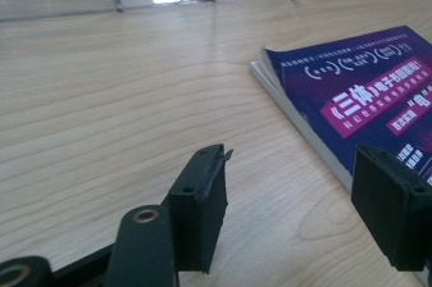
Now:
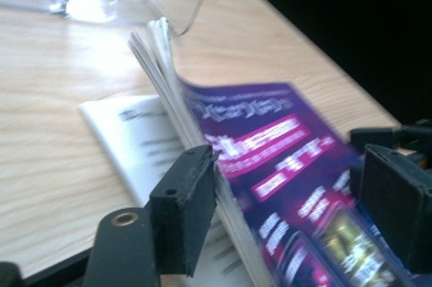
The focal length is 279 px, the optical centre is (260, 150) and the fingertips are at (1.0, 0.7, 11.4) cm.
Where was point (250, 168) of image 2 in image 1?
[383, 108]
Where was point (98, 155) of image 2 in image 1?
[265, 101]
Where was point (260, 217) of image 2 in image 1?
[397, 146]
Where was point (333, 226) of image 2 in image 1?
out of view
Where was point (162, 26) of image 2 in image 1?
out of view
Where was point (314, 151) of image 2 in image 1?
out of view
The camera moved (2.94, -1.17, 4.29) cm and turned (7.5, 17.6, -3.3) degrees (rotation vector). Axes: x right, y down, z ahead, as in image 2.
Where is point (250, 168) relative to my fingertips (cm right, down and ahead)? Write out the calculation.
Match in image 1: (383, 108)
Lens distortion: small
Without the rotation = (383, 108) rotated by (-7.5, -17.6, 3.3) degrees = (291, 151)
Shift in x = 291 - 250 = 41 px
Pixels from centre = 291 - 260 = 31 px
Depth = (focal length * move right - pixels from centre * move ahead) / shift = (279 * 2.94 - 31 * 4.29) / 41 = (820.26 - 132.99) / 41 = 687.27 / 41 = 16.8 cm
Right of the camera = (x - centre x) * depth / focal length = (250 - 260) * 16.8 / 279 = -0.6 cm
Down from the camera = (y - centre y) * depth / focal length = (168 - 150) * 16.8 / 279 = 1.1 cm
From the fingertips = (right, down, depth) - fingertips = (-0.6, 1.1, 16.8) - (1.0, 0.7, 11.4) = (-1.6, 0.4, 5.4) cm
Between the fingers? no
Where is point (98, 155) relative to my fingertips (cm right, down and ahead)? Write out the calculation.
Match in image 1: (265, 101)
Lens distortion: small
Without the rotation = (265, 101) rotated by (-7.5, -17.6, 3.3) degrees = (179, 135)
Shift in x = 179 - 98 = 81 px
Pixels from centre = 179 - 260 = -81 px
Depth = (focal length * move right - pixels from centre * move ahead) / shift = (279 * 2.94 - (-81) * 4.29) / 81 = (820.26 - (-347.49)) / 81 = 1167.75 / 81 = 14.4 cm
Right of the camera = (x - centre x) * depth / focal length = (98 - 260) * 14.4 / 279 = -8.4 cm
Down from the camera = (y - centre y) * depth / focal length = (155 - 150) * 14.4 / 279 = 0.3 cm
From the fingertips = (right, down, depth) - fingertips = (-8.4, 0.3, 14.4) - (1.0, 0.7, 11.4) = (-9.4, -0.4, 3.0) cm
Between the fingers? no
